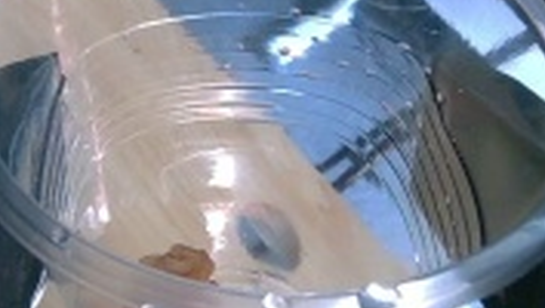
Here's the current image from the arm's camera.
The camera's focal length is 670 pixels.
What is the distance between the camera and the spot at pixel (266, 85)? About 0.141 m from the camera.
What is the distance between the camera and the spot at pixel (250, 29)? About 0.131 m from the camera.
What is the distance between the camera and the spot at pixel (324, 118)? About 0.142 m from the camera.
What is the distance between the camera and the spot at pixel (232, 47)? About 0.134 m from the camera.
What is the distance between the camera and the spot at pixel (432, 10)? About 0.107 m from the camera.
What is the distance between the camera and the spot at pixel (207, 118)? About 0.143 m from the camera.
